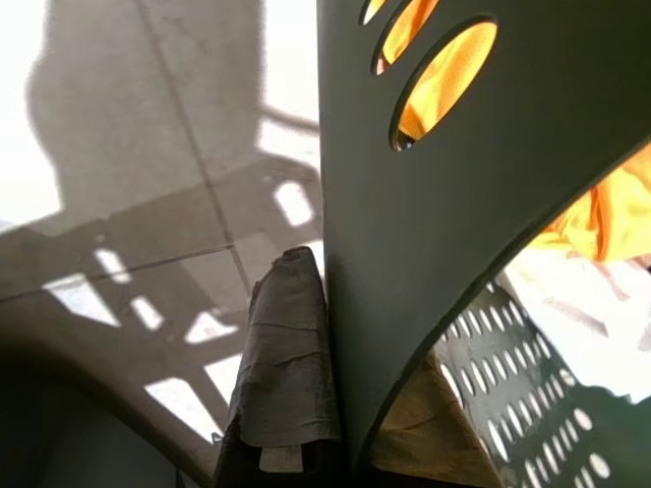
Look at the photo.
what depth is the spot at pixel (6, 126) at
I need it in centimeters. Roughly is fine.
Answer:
Maybe 39 cm.
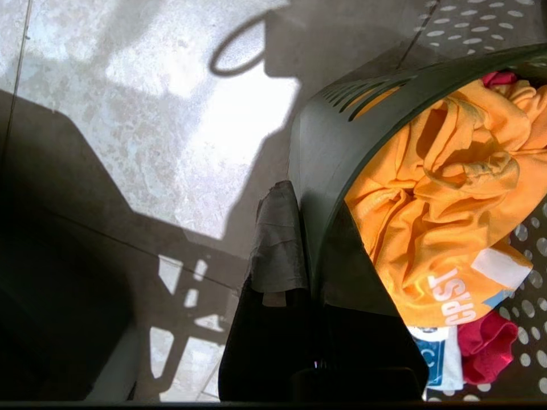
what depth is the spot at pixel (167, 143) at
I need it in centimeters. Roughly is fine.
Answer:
Maybe 42 cm.
